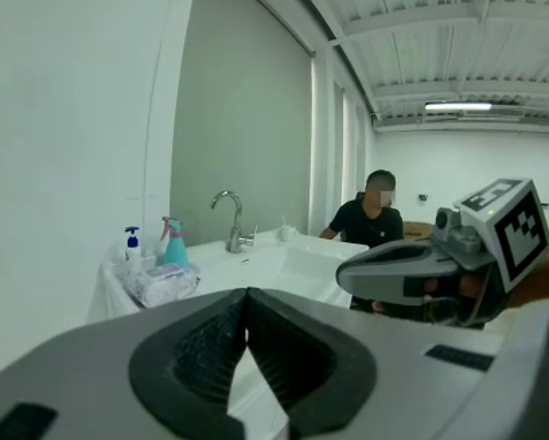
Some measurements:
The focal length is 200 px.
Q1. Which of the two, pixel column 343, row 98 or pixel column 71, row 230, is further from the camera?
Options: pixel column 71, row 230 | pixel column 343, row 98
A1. pixel column 343, row 98

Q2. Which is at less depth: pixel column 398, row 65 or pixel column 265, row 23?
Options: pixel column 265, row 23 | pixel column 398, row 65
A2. pixel column 265, row 23

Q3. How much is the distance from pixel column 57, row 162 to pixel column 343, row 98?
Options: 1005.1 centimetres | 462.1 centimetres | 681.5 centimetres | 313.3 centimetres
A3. 313.3 centimetres

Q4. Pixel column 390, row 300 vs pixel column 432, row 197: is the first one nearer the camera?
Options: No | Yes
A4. Yes

